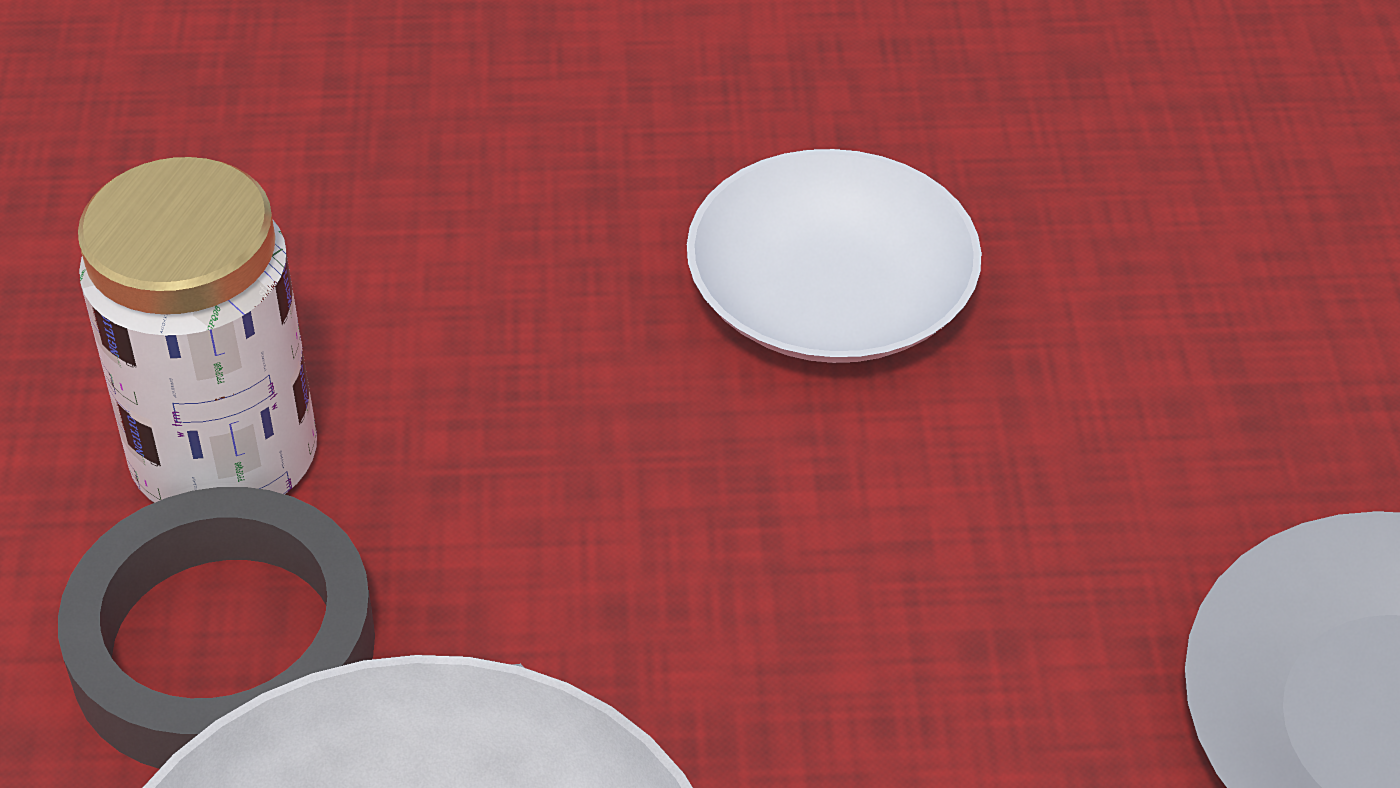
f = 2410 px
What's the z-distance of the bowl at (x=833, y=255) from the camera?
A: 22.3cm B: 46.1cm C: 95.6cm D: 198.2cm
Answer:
C: 95.6cm
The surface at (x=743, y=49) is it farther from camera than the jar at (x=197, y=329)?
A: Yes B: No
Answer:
A: Yes
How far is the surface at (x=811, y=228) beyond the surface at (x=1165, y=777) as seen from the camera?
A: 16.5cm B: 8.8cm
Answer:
A: 16.5cm
